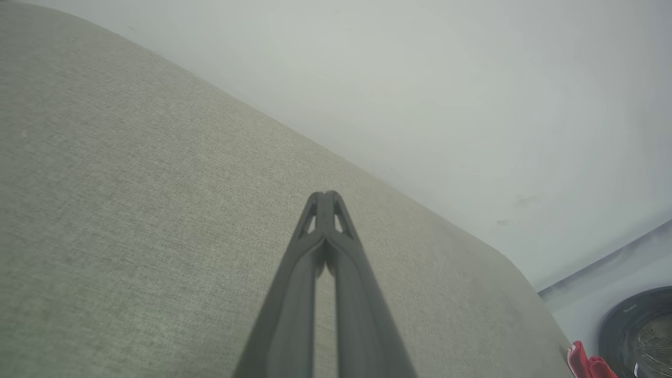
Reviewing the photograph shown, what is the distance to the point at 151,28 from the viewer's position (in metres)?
0.526

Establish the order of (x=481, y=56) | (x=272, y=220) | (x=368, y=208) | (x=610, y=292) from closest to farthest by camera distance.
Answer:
(x=272, y=220) → (x=368, y=208) → (x=481, y=56) → (x=610, y=292)

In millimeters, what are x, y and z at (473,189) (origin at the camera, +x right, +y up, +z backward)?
(414, -26, -768)

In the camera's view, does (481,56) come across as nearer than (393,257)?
No

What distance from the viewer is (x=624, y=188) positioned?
77.0 cm

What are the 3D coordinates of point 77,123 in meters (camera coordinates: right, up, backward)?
(-0.216, 0.048, -0.206)

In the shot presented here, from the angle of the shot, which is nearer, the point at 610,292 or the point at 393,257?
the point at 393,257

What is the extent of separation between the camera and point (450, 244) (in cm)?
46.3

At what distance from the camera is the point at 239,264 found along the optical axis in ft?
0.664

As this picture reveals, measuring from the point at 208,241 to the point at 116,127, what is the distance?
5.48 inches

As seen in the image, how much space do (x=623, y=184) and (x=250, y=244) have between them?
1.116 m

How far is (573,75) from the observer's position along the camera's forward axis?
584 millimetres

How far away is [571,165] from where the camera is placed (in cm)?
72.5

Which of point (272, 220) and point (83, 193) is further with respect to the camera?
point (272, 220)

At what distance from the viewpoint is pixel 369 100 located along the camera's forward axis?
61.1 cm

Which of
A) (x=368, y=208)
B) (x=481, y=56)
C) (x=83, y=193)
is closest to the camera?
(x=83, y=193)

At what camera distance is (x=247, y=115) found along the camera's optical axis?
1.292ft

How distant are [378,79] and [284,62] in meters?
0.213

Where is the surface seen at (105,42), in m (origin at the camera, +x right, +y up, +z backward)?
(-0.302, 0.182, -0.321)

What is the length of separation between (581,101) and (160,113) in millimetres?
886

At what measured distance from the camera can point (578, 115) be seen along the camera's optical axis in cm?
64.0

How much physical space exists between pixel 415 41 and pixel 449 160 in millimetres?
326

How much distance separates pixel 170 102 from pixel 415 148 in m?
0.560
